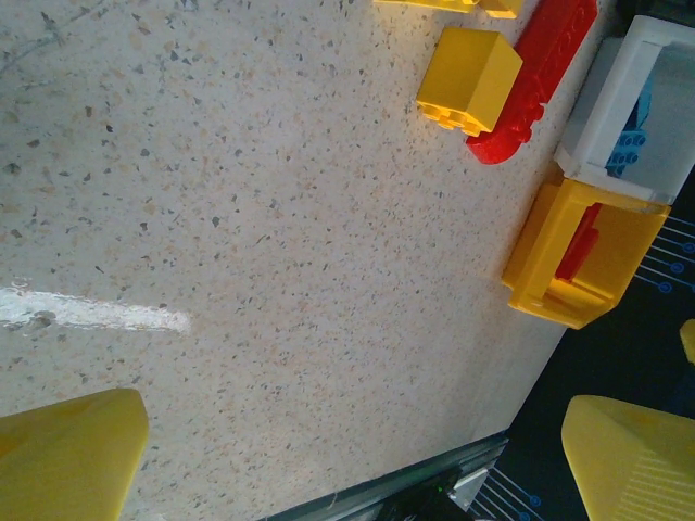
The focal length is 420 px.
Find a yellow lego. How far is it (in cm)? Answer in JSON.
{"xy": [474, 67], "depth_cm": 19.9}
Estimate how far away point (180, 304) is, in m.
0.175
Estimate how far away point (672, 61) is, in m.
0.351
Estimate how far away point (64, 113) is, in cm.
12.0
